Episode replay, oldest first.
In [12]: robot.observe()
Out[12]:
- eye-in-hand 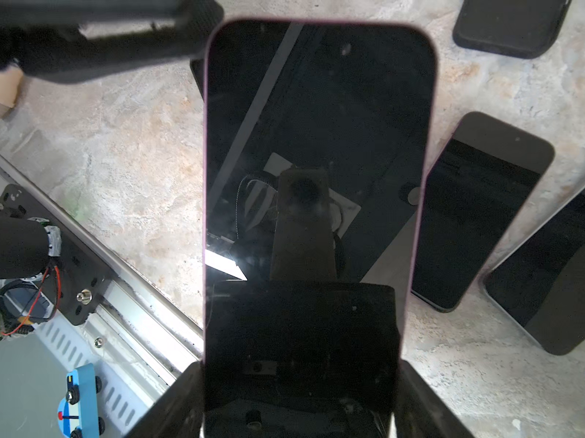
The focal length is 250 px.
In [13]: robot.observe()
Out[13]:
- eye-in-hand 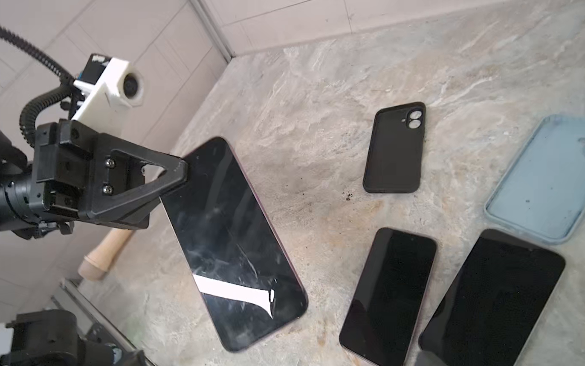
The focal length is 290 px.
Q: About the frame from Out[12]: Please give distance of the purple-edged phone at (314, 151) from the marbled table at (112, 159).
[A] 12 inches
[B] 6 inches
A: A
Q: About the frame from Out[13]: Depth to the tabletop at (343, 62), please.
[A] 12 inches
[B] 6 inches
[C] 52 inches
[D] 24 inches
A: D
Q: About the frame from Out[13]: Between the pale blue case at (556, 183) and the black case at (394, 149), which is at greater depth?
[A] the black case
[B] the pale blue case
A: A
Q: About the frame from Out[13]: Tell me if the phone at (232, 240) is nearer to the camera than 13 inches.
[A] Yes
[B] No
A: A
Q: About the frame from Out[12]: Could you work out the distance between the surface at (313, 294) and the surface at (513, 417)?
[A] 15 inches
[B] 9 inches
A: B
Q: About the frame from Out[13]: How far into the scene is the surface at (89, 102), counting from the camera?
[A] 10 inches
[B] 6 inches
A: A
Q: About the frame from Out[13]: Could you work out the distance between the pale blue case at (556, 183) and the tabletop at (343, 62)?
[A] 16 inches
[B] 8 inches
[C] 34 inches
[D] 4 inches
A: A
